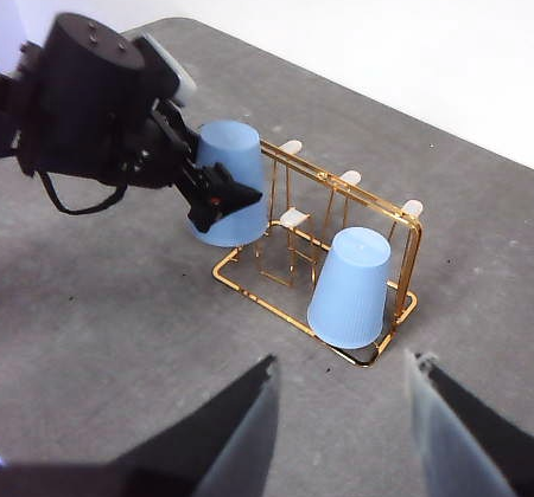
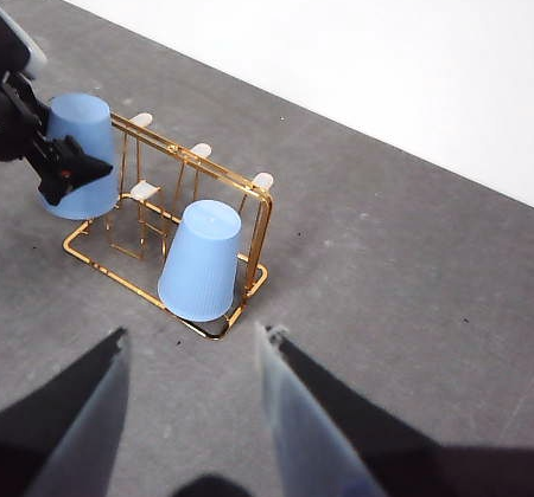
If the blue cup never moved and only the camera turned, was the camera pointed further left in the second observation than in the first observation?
no

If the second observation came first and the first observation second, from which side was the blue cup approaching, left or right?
left

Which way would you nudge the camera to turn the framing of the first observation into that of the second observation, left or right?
right

